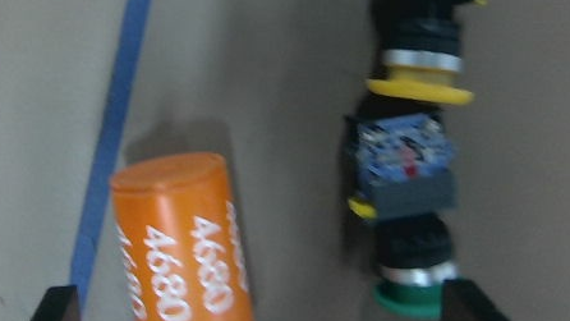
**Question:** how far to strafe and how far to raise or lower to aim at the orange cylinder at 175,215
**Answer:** left: 1.0 inches, up: 0.2 inches

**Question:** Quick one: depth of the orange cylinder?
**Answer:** 8.4 inches

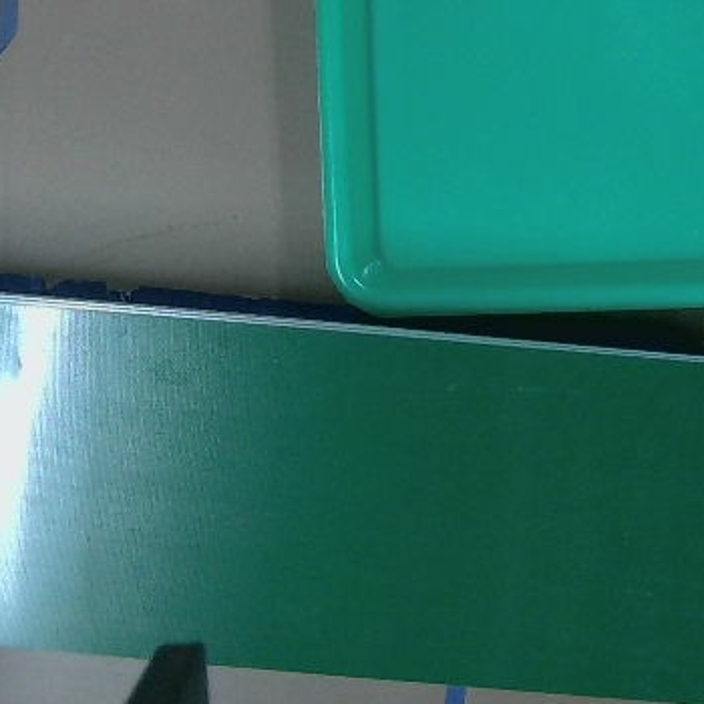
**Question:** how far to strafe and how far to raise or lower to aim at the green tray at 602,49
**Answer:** right: 2.9 inches, up: 6.0 inches

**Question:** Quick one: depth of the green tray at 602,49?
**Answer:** 17.2 inches

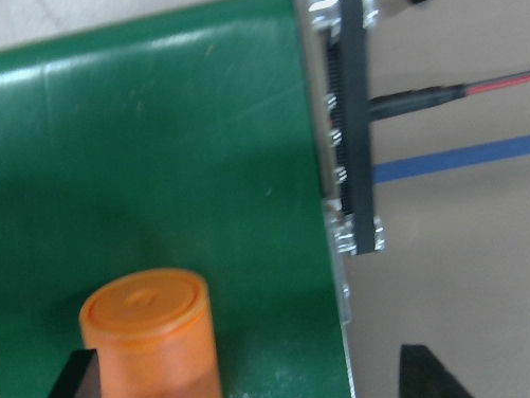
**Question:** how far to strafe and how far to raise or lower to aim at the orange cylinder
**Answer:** left: 1.3 inches, up: 0.4 inches

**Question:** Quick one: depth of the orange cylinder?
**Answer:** 6.5 inches

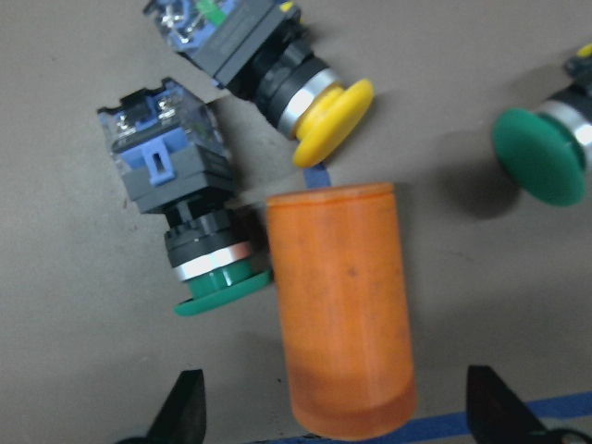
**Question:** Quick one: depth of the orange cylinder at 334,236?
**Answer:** 5.2 inches

